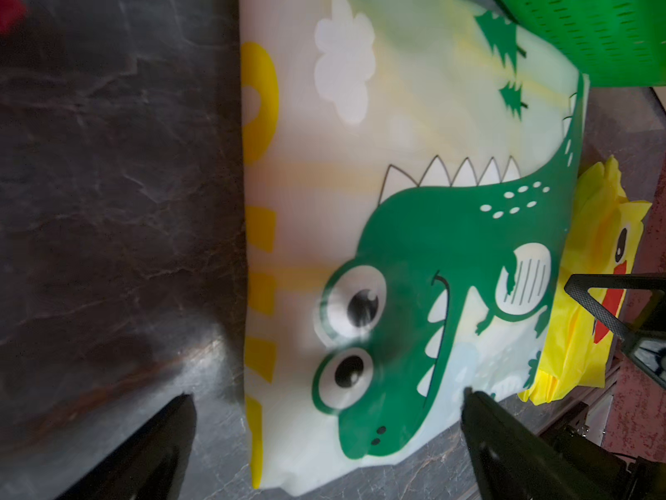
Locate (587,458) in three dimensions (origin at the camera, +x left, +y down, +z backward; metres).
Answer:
(-0.310, 0.237, -0.346)

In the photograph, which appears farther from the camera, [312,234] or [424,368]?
[424,368]

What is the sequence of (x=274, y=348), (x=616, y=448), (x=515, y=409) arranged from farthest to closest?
(x=616, y=448) > (x=515, y=409) > (x=274, y=348)

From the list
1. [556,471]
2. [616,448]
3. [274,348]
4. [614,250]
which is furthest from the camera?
[616,448]

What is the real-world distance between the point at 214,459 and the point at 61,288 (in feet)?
0.300

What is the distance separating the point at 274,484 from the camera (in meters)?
0.104

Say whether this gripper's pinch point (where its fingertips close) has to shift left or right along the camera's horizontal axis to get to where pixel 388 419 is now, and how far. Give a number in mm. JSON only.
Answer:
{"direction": "right", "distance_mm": 25}

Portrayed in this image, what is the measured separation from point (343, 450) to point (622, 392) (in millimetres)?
752

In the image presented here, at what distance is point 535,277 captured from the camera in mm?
171

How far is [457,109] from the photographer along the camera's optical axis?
0.109 m

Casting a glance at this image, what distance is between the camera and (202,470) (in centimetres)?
12.3

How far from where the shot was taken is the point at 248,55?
0.082m

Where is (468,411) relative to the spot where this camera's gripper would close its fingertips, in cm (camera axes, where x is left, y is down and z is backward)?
(-4.7, 0.2, -0.1)

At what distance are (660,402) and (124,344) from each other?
2.724 ft

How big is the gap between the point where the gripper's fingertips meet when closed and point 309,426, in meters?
0.012

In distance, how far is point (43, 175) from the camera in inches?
3.11

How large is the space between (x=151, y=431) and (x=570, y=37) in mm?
261

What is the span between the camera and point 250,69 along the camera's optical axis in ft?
0.268

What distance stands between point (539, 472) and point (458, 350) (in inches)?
3.25

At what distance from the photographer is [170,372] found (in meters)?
0.108

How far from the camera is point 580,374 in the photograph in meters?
0.349

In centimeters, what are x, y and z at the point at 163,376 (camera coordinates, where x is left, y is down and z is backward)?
(6.5, 4.5, -10.7)

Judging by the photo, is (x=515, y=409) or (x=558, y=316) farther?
(x=515, y=409)

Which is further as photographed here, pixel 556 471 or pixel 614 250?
pixel 614 250

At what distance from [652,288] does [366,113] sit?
0.281 meters

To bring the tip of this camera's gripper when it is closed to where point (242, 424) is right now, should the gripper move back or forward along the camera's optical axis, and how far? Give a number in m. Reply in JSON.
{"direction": "forward", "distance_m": 0.034}

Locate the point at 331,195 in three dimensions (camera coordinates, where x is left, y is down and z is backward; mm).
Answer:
(0, -16, -88)
